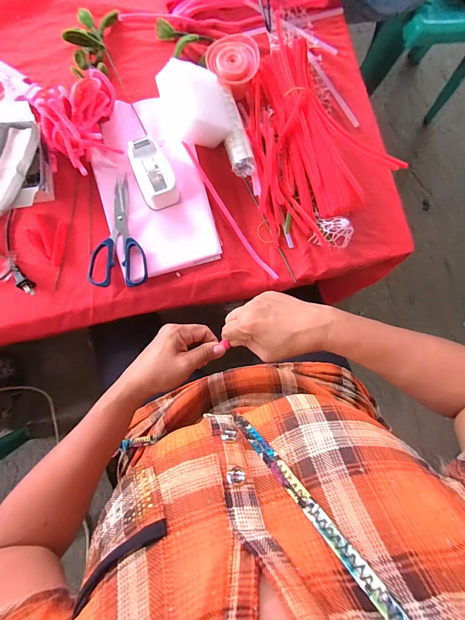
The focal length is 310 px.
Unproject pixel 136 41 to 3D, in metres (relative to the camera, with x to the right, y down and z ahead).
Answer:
(-0.162, -0.452, 0.530)

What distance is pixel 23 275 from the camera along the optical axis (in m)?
0.467

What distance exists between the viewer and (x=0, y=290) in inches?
18.27

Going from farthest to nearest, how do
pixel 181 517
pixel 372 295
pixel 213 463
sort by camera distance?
1. pixel 372 295
2. pixel 213 463
3. pixel 181 517

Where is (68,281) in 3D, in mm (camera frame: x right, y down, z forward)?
(-248, -44, 478)

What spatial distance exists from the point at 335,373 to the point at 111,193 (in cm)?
44.7

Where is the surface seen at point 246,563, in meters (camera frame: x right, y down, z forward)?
(0.008, 0.151, 0.188)

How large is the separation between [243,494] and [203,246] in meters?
0.359

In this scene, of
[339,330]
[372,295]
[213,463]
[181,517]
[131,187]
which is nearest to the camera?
[181,517]

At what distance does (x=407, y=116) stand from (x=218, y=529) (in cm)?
139.9

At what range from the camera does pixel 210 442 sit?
10.11 inches

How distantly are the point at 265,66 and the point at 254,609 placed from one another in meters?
0.680

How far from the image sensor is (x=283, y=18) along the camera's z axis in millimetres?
563

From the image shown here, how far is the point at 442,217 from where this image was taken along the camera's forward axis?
1.119 metres

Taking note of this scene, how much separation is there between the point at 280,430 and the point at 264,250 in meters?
0.324

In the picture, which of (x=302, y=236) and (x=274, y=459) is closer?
(x=274, y=459)

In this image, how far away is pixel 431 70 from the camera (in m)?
1.161

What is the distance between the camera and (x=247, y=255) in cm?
50.9

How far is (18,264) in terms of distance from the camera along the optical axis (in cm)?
46.9

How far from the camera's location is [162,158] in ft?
1.586

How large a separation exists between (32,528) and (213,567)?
0.226 metres

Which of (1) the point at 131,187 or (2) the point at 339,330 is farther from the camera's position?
(1) the point at 131,187
